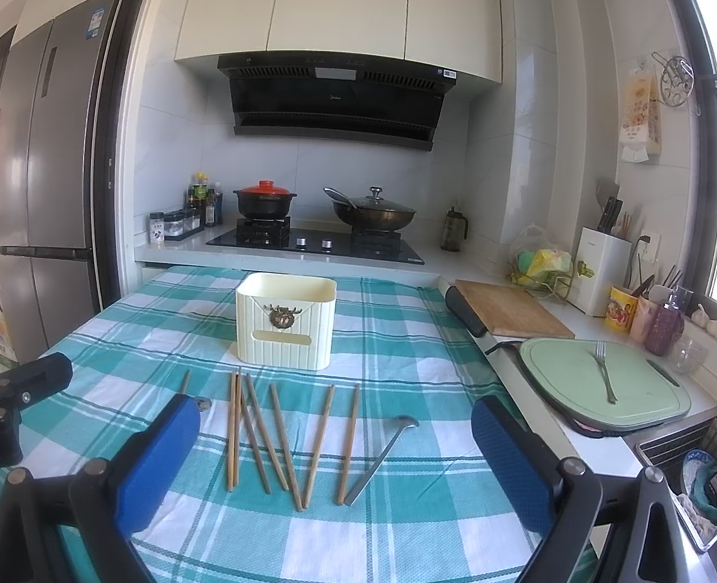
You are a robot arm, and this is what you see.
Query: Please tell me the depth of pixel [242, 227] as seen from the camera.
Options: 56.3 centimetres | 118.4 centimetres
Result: 118.4 centimetres
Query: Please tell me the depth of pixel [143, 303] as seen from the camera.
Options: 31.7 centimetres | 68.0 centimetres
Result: 68.0 centimetres
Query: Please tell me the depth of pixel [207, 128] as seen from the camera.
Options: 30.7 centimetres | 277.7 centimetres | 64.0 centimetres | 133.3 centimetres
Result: 133.3 centimetres
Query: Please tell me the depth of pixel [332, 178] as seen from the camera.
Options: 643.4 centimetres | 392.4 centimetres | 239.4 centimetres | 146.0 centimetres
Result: 146.0 centimetres
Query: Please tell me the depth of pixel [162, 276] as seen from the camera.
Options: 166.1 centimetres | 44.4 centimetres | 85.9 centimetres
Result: 85.9 centimetres
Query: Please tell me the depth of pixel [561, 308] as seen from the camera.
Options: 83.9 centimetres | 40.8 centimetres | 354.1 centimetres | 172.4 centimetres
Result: 83.9 centimetres
